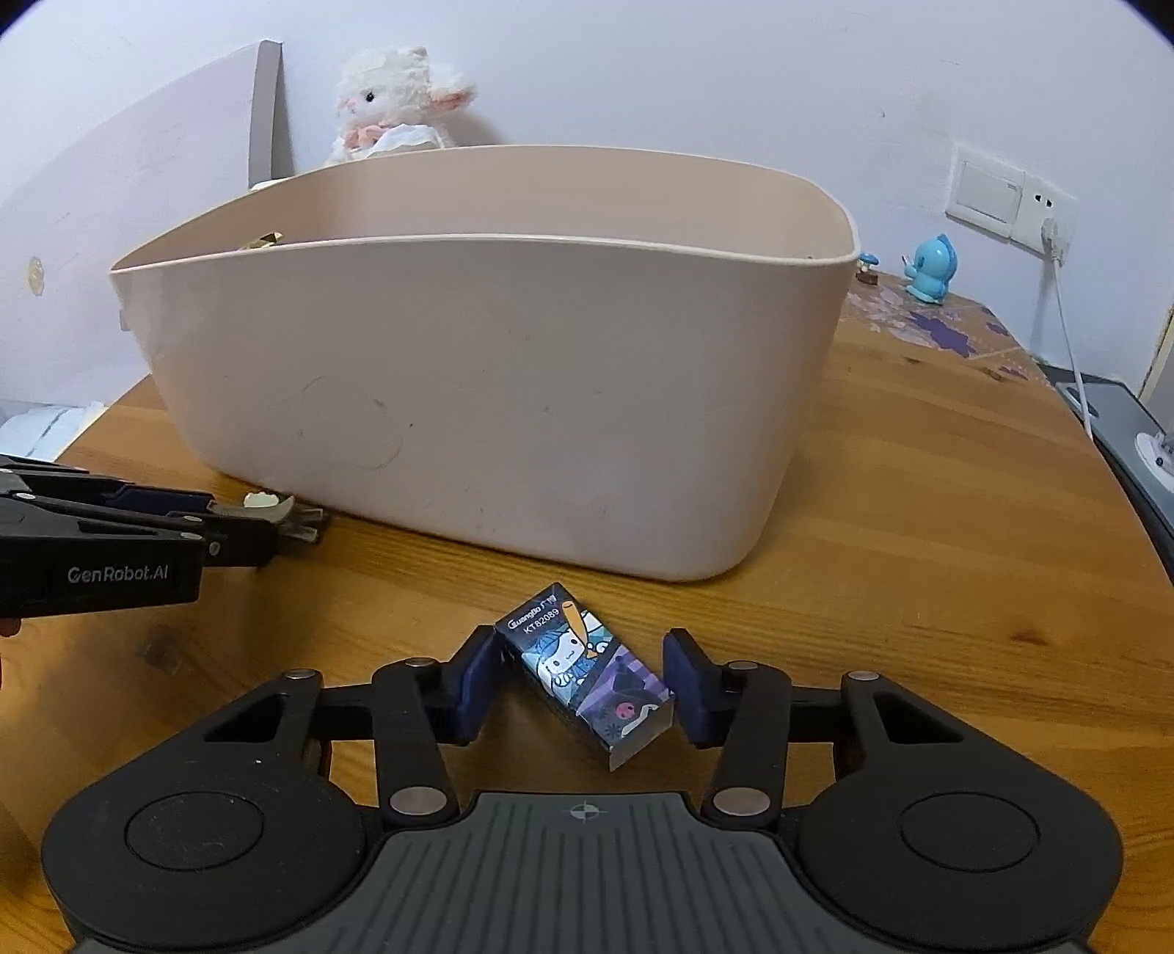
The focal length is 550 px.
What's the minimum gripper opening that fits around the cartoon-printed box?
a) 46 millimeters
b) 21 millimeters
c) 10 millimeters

b

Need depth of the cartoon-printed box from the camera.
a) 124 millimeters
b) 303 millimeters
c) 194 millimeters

a

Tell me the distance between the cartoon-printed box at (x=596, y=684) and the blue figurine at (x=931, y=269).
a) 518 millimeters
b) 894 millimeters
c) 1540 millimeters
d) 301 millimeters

a

